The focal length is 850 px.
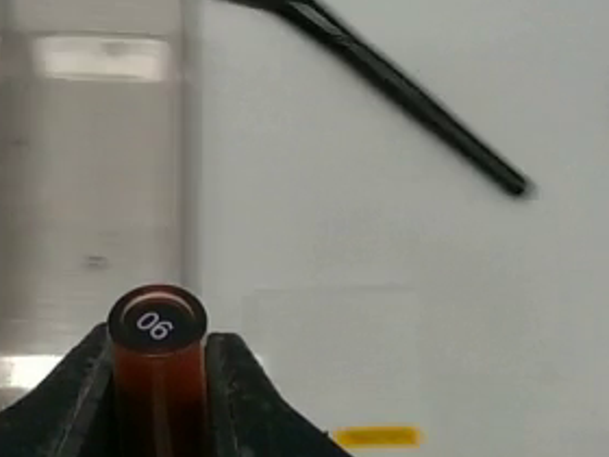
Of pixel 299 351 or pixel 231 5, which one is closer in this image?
pixel 299 351

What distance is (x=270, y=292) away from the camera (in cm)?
38.4

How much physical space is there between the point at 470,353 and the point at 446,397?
0.02m

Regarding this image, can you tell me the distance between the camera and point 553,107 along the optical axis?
1.441 feet

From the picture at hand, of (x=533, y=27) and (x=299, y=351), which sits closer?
(x=299, y=351)

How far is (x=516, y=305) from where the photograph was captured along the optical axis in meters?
0.41

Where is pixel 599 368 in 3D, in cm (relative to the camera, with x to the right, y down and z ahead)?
(13.5, 6.5, 40.9)

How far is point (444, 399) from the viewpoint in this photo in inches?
15.32

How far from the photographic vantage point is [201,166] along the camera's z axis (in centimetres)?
39.3

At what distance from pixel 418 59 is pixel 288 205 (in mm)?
102

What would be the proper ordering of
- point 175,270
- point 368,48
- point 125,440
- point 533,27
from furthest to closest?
point 533,27 > point 368,48 > point 175,270 > point 125,440

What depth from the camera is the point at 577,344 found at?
0.41 metres

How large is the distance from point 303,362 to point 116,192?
0.373 ft

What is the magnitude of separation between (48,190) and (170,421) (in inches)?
10.58

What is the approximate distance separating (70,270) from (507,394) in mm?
205

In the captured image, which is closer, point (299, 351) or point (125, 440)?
point (125, 440)

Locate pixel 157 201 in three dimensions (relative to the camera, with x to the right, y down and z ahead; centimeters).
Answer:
(-6.7, -1.2, 38.4)

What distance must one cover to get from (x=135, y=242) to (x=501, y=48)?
20.8 cm

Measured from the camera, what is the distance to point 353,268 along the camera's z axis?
0.40m

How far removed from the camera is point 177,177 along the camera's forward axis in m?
0.39

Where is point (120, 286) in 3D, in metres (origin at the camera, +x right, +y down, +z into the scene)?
(-0.082, 0.026, 0.370)

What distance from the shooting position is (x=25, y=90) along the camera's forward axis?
38.4 centimetres

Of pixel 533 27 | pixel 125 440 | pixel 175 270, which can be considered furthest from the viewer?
pixel 533 27
